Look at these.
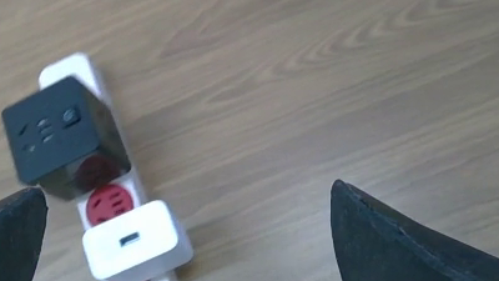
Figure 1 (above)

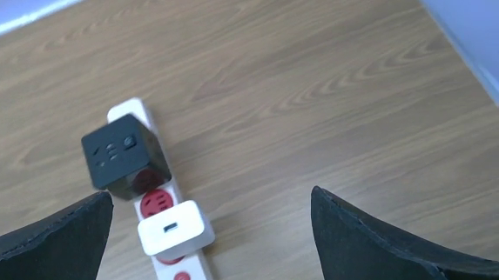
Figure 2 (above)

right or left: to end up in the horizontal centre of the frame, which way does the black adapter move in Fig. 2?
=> right
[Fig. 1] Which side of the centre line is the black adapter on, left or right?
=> left
